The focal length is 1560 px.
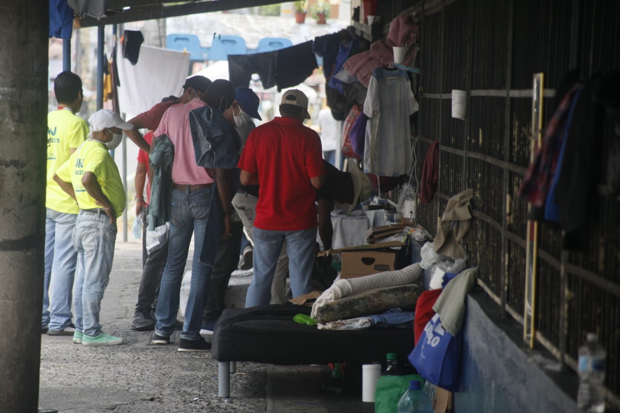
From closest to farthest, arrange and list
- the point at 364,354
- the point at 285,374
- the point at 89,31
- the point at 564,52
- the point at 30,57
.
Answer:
the point at 564,52
the point at 30,57
the point at 364,354
the point at 285,374
the point at 89,31

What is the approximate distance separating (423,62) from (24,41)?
18.3 feet

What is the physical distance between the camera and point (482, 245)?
344 inches

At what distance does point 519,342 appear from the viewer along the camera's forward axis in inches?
260

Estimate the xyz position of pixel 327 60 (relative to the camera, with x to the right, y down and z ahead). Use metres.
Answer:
(0.22, -1.79, 19.14)

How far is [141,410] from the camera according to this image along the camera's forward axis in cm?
1061

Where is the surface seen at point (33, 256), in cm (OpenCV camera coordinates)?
(-153, 28, 863)

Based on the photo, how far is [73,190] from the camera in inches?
549

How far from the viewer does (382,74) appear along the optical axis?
13828 millimetres

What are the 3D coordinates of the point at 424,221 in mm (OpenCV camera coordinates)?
(956, 122, 13078)

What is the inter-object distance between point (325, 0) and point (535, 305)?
191ft

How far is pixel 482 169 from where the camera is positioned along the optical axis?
8859 mm

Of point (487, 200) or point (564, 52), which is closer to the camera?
point (564, 52)

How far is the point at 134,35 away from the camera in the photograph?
2034cm

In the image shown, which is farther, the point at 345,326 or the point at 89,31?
the point at 89,31

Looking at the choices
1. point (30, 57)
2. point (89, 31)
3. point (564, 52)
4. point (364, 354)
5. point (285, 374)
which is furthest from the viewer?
point (89, 31)

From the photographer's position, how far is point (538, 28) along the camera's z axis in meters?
6.69

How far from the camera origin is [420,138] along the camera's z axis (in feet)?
44.4

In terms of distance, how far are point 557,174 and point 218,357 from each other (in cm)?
601

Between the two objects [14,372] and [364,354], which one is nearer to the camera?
[14,372]

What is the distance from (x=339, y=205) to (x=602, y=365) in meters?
11.7

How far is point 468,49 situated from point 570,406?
16.2 feet

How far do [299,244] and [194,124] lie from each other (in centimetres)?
141
